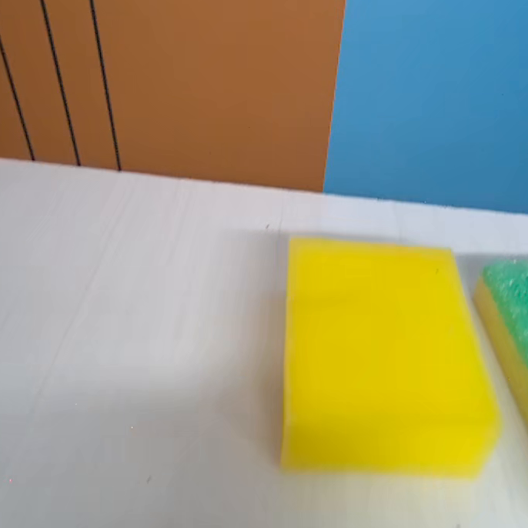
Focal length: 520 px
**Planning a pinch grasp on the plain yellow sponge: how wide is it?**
6.9 cm.

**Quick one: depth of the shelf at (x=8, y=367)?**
19.1 cm.

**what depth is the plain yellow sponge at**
17.6 cm.

